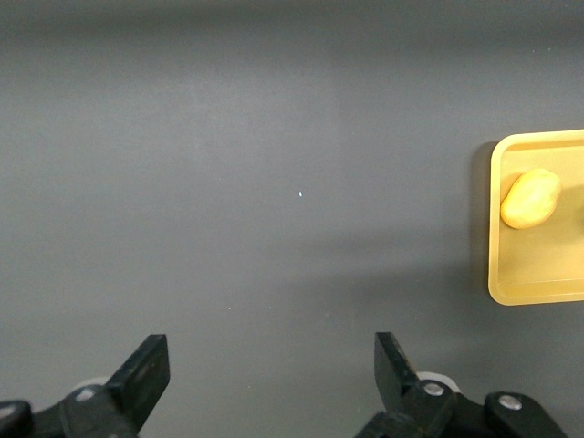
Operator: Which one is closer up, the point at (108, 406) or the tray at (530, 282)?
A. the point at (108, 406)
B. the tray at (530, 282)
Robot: A
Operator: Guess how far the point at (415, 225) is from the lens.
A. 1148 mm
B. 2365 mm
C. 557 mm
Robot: C
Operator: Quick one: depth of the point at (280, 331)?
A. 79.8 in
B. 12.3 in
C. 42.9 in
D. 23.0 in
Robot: D
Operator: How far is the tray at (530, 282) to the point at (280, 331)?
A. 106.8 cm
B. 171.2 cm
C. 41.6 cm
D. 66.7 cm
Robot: C
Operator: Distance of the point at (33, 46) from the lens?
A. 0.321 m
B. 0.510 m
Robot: B
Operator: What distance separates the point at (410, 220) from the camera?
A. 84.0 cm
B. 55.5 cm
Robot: B
